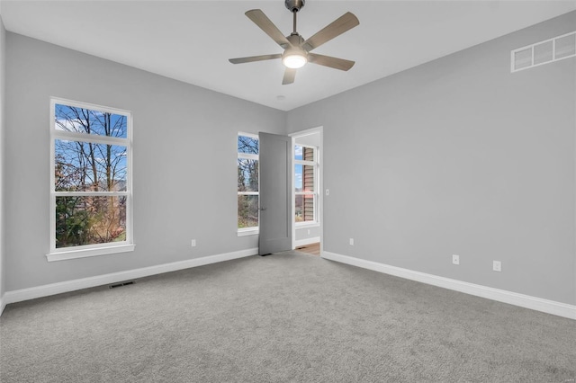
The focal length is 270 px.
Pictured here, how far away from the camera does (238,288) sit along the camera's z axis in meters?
3.47

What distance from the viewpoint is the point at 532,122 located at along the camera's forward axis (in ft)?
9.32

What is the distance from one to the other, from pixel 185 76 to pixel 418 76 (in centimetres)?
334

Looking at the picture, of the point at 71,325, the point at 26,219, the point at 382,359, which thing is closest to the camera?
the point at 382,359

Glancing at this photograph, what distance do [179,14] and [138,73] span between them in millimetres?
1602

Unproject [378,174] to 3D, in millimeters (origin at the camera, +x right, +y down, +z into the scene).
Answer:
(1392, -256, 4211)

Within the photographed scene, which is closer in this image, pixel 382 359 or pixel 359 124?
pixel 382 359

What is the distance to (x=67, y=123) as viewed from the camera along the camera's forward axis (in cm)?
343

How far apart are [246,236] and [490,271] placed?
369cm

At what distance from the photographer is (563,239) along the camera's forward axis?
8.76 ft

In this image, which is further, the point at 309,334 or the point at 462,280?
the point at 462,280

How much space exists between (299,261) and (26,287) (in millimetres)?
3575

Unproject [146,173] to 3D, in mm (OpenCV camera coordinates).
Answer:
(-2036, -252, 3930)

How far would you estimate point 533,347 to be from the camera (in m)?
2.14

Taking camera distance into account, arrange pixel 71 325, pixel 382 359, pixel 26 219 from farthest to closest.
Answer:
pixel 26 219, pixel 71 325, pixel 382 359

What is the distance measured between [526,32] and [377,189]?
2.39 meters

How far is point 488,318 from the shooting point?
2625 millimetres

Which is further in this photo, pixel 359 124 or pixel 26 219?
pixel 359 124

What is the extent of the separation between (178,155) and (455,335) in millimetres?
4075

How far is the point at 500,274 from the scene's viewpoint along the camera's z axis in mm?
3043

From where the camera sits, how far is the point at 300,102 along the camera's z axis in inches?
207

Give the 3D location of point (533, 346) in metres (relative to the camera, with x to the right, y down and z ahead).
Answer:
(1.93, 1.22, 2.15)

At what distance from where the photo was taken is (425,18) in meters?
2.71
